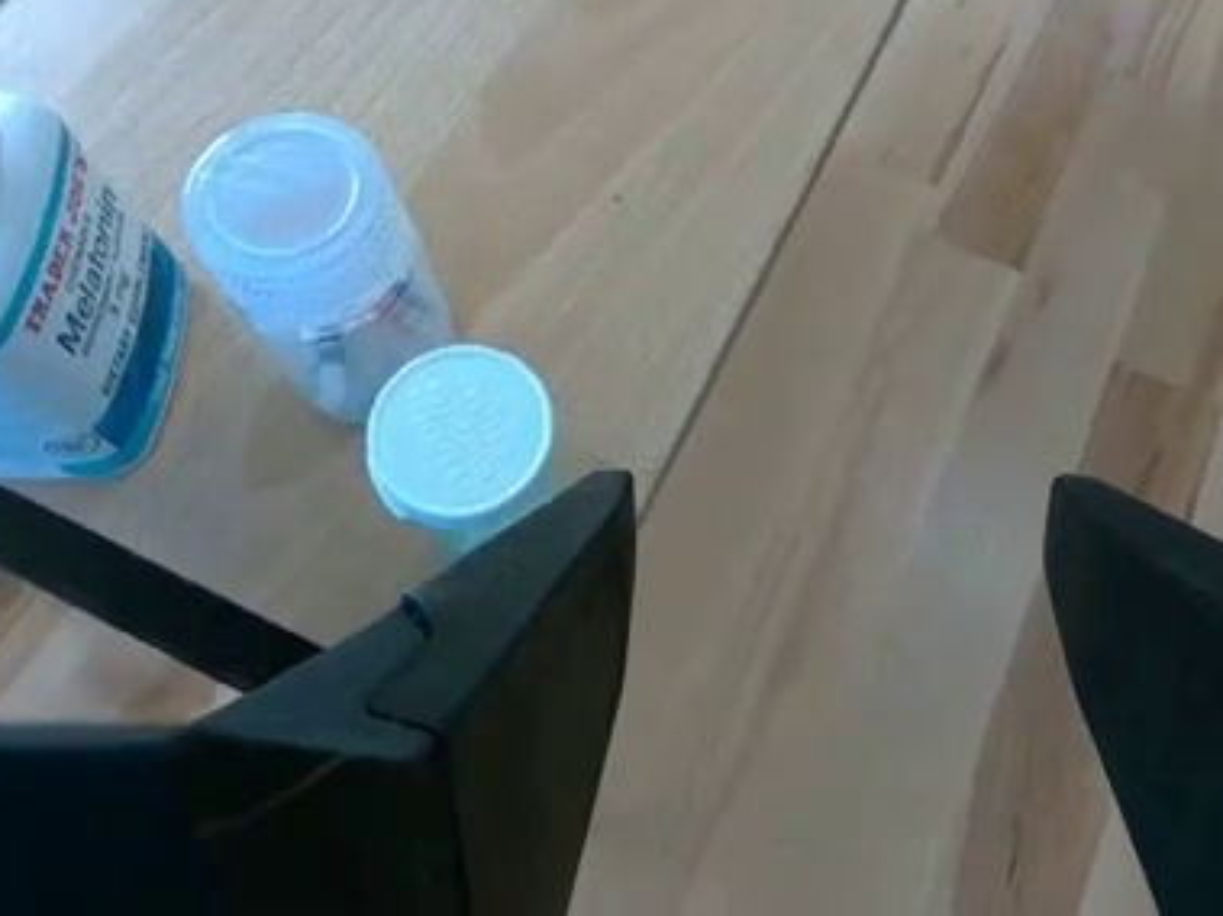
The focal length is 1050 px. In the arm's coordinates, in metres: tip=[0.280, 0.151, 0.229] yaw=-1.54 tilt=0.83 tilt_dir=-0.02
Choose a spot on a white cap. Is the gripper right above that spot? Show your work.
White cap: at (459, 433)
Spot straight below the gripper: (756, 770)
Error right in the image ≈ -0.051 m
Error up in the image ≈ 0.024 m
Image right, in the arm's axes = (cos(yaw), sin(yaw)) = (cos(-1.54), sin(-1.54)) = (0.031, -1.000)
Image up, in the arm's axes = (-sin(yaw), cos(yaw)) = (1.000, 0.031)
Move = error right · image right + error up · image up = -0.051 · (0.031, -1.000) + 0.024 · (1.000, 0.031) = (0.022, 0.052) m
Goal = tip + move = (0.280, 0.151) + (0.022, 0.052) = (0.302, 0.203) m
Length of the move = √(0.022² + 0.052²) = 0.056 m
Lined up (within 0.02 m)? 0.056 ≥ 0.02, so no
